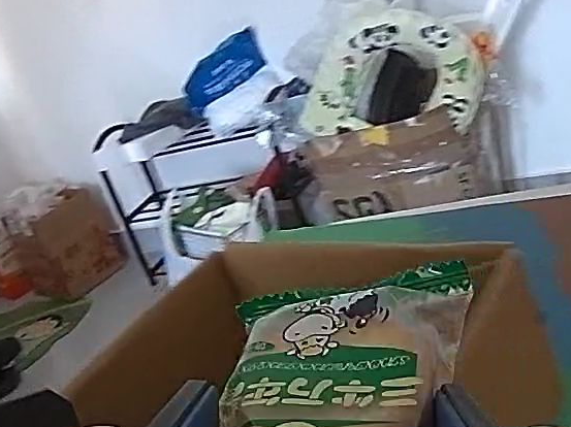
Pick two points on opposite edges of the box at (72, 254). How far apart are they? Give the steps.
Real span ≈ 29.5 cm
Edges: (45, 211), (92, 287)
Apparent span = √((92 - 45)² + (287 - 211)²) = 89 px
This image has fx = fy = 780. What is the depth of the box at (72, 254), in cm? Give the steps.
Distance from the camera = focal length × real span / apparent span = 780 × 29.5 / 89 = 258.5 cm
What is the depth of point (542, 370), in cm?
28.4
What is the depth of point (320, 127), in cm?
175.9
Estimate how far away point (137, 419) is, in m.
0.315
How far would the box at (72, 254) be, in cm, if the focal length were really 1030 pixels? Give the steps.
Distance from the camera = focal length × real span / apparent span = 1030 × 29.5 / 89 = 341.4 cm
